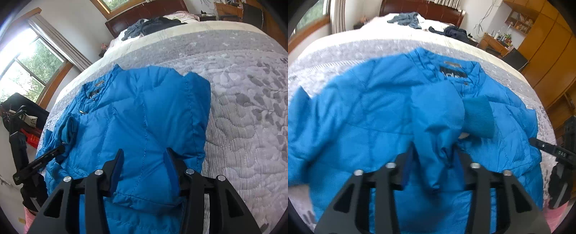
Taking depth into account, the black label at pixel 454,72 and the bright blue puffer jacket at pixel 374,115 are 19 cm apart.
In the real scene, the desk at pixel 494,43 and the surface at 468,34 are separated by 66 cm, point to point.
Of the black label at pixel 454,72 and the bright blue puffer jacket at pixel 374,115, the camera is farther from the black label.
Looking through the camera, the desk at pixel 494,43 is about 174 cm away.
From the surface at 369,163 to the surface at 499,36 it is 331 cm.
The surface at 455,138 lies at a distance from the surface at 509,119 of about 18 cm.
Between the surface at 455,138 and the surface at 468,34, the greater distance from the camera belongs to the surface at 468,34.
